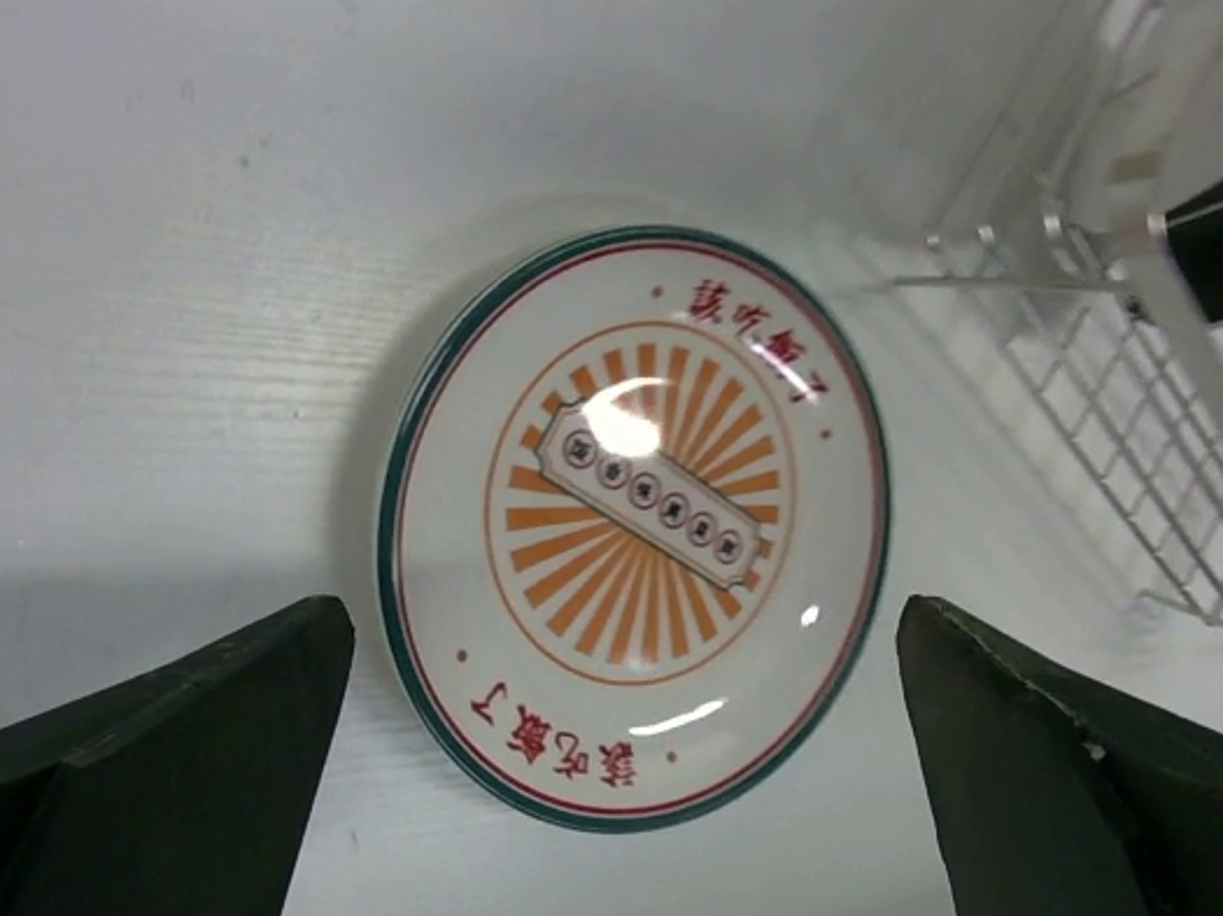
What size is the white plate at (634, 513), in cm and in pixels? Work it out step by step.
Real span ≈ 17.2 cm
Edge pixels: (633, 229), (633, 828)
Span in pixels = 828 - 229 = 599 px
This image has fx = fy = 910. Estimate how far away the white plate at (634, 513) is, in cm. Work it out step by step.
Depth = focal length × real span / span in pixels = 910 × 17.2 / 599 = 26.1 cm
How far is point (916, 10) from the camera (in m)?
0.327
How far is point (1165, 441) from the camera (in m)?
0.443
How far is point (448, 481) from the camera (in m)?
0.238
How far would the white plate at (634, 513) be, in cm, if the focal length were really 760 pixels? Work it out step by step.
Depth = focal length × real span / span in pixels = 760 × 17.2 / 599 = 21.8 cm
